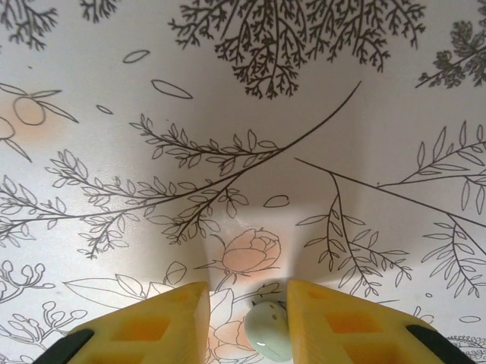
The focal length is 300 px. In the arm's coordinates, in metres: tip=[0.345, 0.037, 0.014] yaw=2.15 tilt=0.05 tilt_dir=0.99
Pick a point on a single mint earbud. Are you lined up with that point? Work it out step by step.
Single mint earbud: pixel (267, 331)
Spot straight below the gripper: (248, 285)
Gap right in the picture ≈ 0.005 m
Gap up in the picture ≈ -0.012 m
Picture right, in the arm's axes = (cos(yaw), sin(yaw)) = (cos(2.15), sin(2.15)) = (-0.547, 0.837)
Picture up, in the arm's axes = (-sin(yaw), cos(yaw)) = (-0.837, -0.547)
Move = gap right * picture right + gap up * picture up = 0.005 * (-0.547, 0.837) + (-0.012) * (-0.837, -0.547) = (0.007, 0.011) m
New position = tip + move = (0.345, 0.037) + (0.007, 0.011) = (0.352, 0.048) m
Distance to move = sqrt(0.007^2 + 0.011^2) = 0.013 m
Lined up (within 0.02 m)? 0.013 < 0.02, so yes
